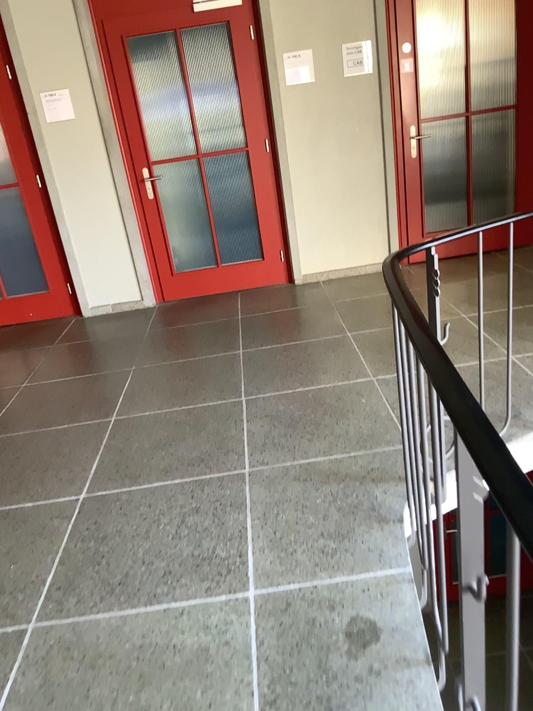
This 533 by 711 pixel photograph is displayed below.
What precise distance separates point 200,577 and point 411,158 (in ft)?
12.5

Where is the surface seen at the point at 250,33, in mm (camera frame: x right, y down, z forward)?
(-128, -2305, 4270)

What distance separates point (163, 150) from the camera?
4605 mm

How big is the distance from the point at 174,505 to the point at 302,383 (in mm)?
1106

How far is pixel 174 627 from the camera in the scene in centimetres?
175

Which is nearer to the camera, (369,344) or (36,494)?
(36,494)

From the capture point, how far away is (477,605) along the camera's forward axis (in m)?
1.05

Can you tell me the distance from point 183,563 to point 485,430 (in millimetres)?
1413

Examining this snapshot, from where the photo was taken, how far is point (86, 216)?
4648mm

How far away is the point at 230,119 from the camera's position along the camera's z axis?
4.52m

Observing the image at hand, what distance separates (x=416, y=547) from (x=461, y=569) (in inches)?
17.6

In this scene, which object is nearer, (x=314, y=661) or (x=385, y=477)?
(x=314, y=661)

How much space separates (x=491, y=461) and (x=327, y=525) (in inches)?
52.6

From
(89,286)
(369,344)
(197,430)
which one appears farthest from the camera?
(89,286)

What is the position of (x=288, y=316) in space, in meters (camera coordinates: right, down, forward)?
(0.15, -0.26, 4.18)

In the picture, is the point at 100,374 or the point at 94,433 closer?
the point at 94,433

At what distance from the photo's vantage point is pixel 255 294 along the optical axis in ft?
15.6

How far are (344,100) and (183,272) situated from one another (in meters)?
1.85

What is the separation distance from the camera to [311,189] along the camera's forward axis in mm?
4664

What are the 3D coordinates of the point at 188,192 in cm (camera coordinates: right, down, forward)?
(-63, -129, 473)

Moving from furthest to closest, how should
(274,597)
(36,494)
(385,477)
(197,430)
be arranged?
(197,430) → (36,494) → (385,477) → (274,597)

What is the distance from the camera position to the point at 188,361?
3.69 m

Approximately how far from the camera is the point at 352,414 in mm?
2795
